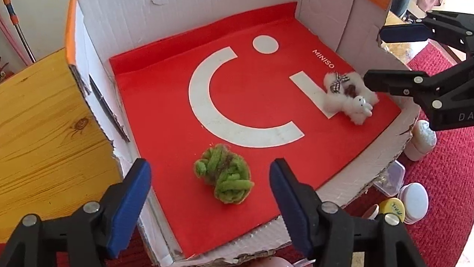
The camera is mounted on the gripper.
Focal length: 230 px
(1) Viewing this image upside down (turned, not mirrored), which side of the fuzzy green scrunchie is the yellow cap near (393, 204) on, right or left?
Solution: Left
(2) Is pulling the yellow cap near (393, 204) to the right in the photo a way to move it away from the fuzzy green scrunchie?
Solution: Yes
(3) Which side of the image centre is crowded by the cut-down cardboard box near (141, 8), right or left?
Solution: Left
